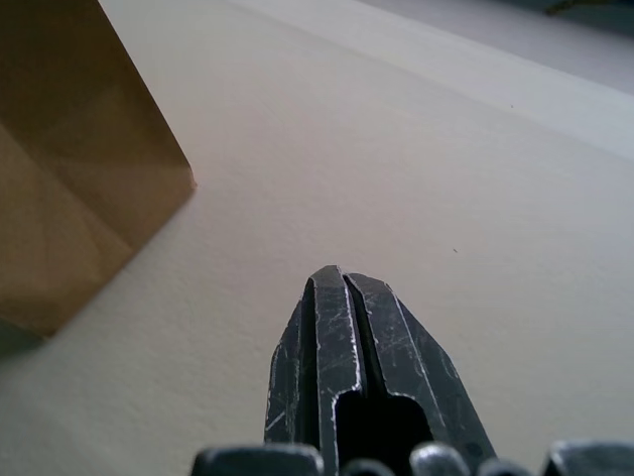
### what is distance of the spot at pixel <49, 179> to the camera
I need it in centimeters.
13.3 cm

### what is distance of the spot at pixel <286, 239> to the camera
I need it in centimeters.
18.2 cm

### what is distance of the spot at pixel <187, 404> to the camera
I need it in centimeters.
14.1 cm

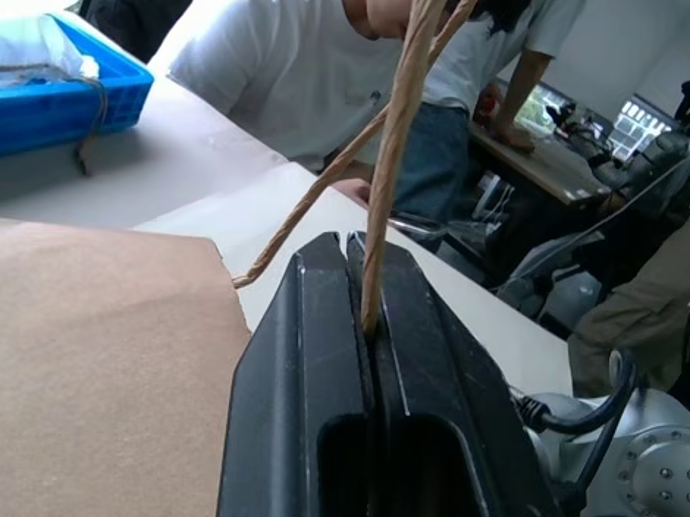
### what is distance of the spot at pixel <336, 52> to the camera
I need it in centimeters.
84.3 cm

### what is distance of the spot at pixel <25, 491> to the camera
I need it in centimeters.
15.7 cm

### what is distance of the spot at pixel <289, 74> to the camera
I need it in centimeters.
84.1 cm

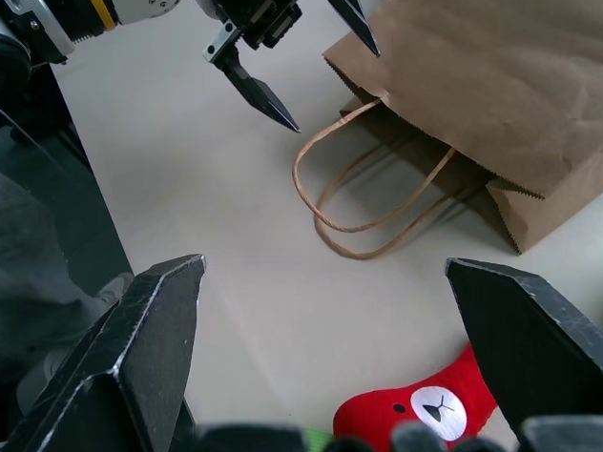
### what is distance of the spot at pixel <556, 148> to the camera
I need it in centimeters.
20.9 cm

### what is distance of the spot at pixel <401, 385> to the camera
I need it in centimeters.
20.5 cm

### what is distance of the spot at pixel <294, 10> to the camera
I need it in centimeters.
25.6 cm

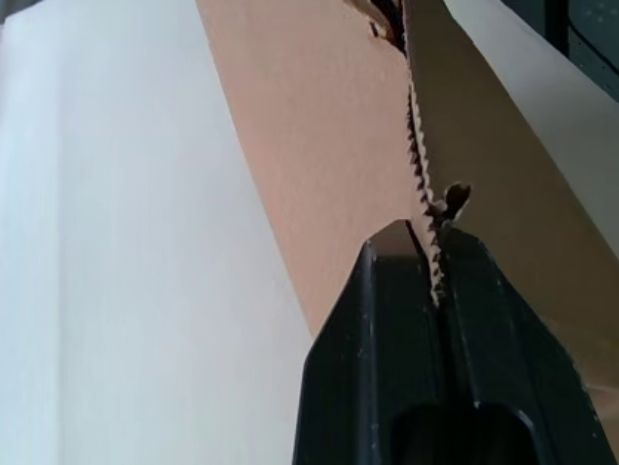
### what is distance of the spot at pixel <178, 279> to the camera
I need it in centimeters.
30.6 cm

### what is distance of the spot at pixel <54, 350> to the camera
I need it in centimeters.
30.8 cm

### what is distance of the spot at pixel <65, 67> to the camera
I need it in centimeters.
48.7 cm

